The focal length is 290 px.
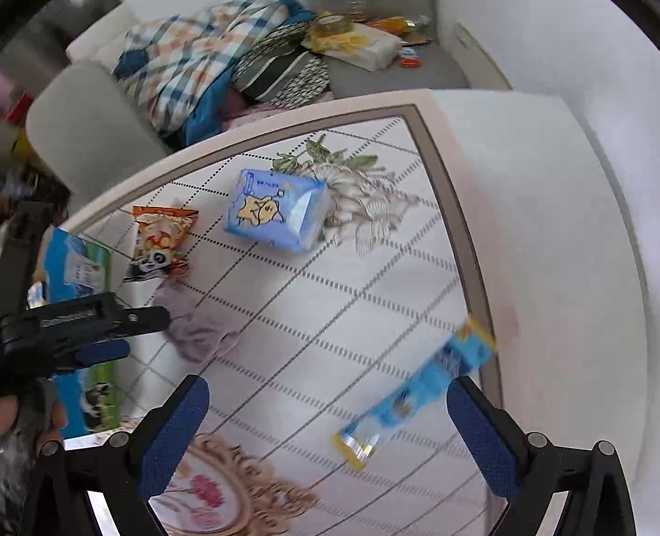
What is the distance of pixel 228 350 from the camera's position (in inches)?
10.30

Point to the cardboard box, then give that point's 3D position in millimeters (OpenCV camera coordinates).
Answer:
(80,268), at (-298, -9, 249)

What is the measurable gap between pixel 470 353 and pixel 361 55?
0.764 metres

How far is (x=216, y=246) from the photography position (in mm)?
286

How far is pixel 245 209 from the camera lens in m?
0.261

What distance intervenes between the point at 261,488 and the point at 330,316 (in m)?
0.197

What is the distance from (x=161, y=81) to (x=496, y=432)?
3.036 ft

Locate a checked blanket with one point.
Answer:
[189,63]

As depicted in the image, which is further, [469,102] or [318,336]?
[469,102]

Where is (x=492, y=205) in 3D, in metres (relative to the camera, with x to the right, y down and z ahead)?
(0.168, -0.068, 0.260)

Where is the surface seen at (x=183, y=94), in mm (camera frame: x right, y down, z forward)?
(-386, -478, 599)

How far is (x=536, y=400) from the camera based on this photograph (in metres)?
0.213

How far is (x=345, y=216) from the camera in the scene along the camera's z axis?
27.5 cm

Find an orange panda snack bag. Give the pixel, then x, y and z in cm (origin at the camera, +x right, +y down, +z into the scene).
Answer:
(161, 242), at (-17.1, -3.0, 25.7)

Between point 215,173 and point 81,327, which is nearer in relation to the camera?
point 81,327

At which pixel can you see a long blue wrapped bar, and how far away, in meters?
[417, 389], 0.215 meters

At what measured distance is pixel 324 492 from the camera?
22.0 centimetres

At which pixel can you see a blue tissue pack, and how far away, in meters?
[276, 209], 0.257 meters

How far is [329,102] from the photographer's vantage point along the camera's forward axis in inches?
12.12

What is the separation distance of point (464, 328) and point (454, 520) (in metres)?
0.213

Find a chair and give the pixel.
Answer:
(81, 133)

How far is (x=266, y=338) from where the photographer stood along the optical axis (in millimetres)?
260

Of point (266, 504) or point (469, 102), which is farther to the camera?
point (469, 102)
